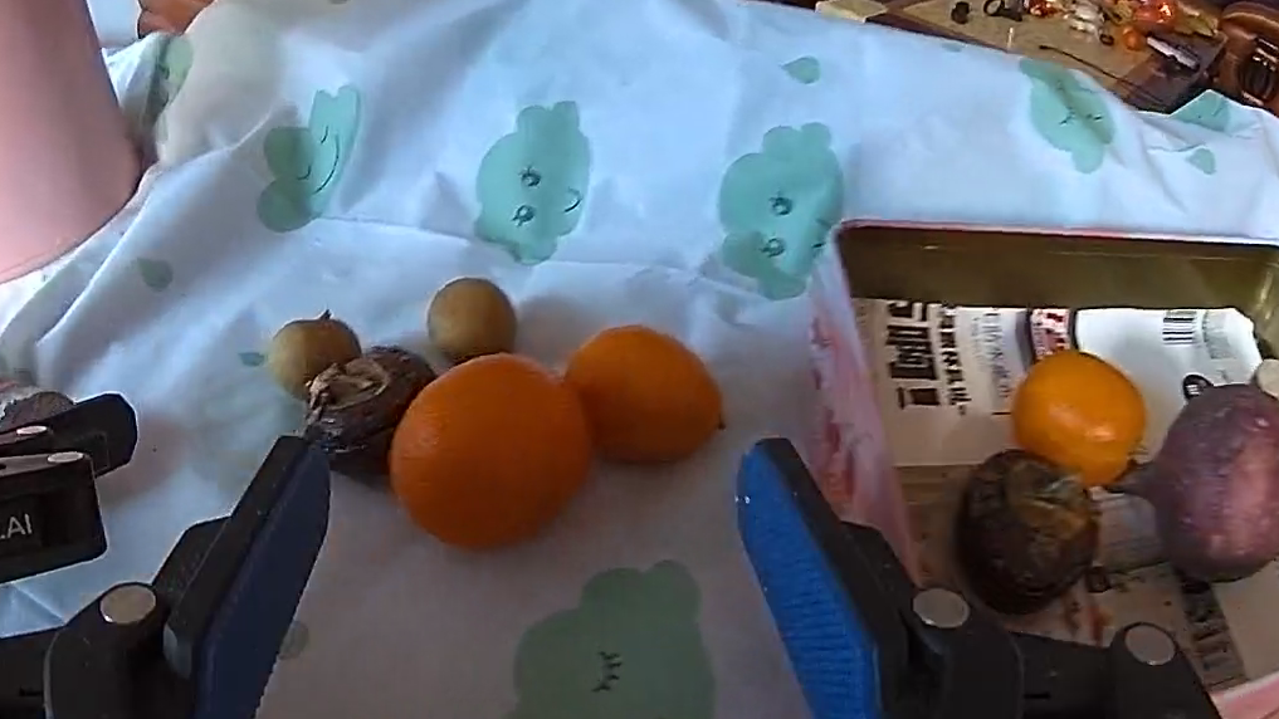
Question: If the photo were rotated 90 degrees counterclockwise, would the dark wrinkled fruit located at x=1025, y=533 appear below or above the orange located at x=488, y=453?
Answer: above

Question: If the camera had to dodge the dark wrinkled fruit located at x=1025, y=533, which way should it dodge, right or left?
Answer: left

